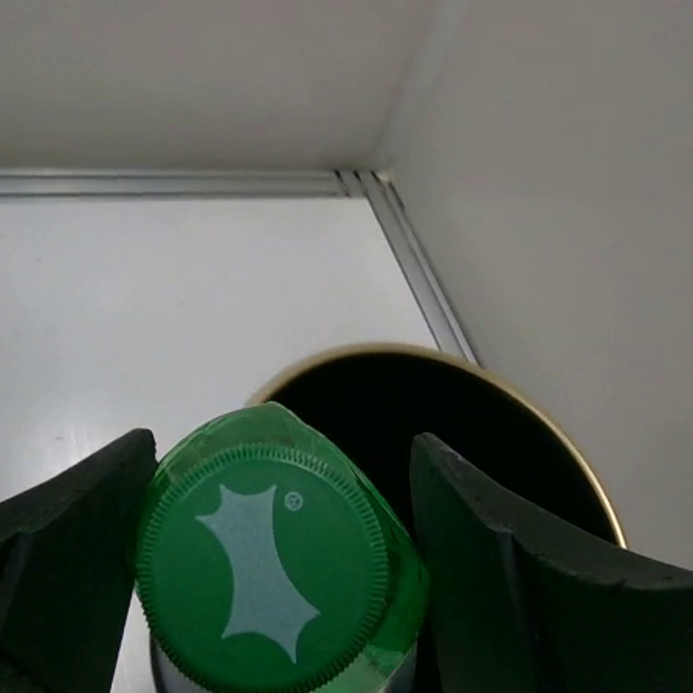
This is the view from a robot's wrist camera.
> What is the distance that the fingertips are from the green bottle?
It's 0.052 m.
